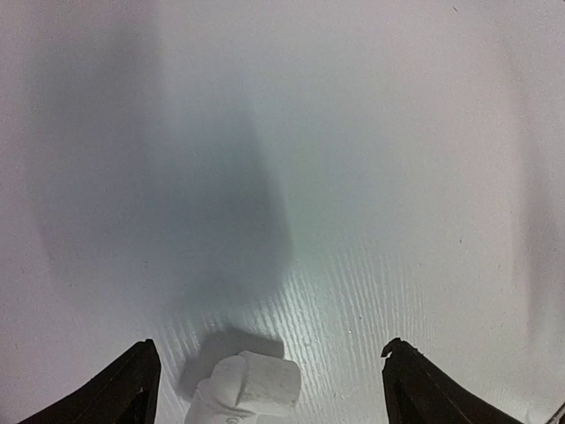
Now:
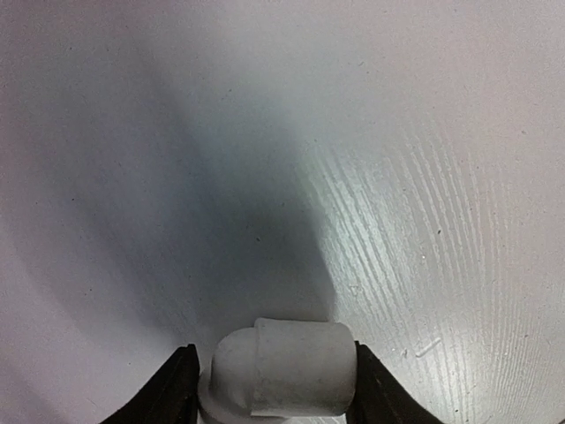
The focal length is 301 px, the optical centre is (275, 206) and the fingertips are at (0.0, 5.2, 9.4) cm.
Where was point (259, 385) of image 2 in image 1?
[248, 383]
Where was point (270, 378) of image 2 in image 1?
[254, 381]
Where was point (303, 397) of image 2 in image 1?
[272, 395]
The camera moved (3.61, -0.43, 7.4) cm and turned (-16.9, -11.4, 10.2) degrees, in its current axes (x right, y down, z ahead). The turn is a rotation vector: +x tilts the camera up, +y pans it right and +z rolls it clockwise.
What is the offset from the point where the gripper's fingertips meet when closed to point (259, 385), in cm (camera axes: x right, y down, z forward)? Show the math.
In image 1: (248, 383)
Lens distortion: too large to triangulate
Depth ≈ 7.4 cm
Right of the camera ≈ -0.4 cm
Down from the camera ≈ 5.0 cm
Offset = (right, down, depth) - fingertips = (-0.4, 5.0, 7.4) - (0.0, 5.2, 9.4) = (-0.4, -0.2, -2.0) cm
Between the fingers? yes
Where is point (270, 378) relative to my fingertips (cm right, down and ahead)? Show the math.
In image 1: (254, 381)
Lens distortion: too large to triangulate
Depth ≈ 7.5 cm
Right of the camera ≈ -0.1 cm
Down from the camera ≈ 4.8 cm
Offset = (right, down, depth) - fingertips = (-0.1, 4.8, 7.5) - (0.0, 5.2, 9.4) = (-0.1, -0.4, -1.9) cm
Between the fingers? maybe
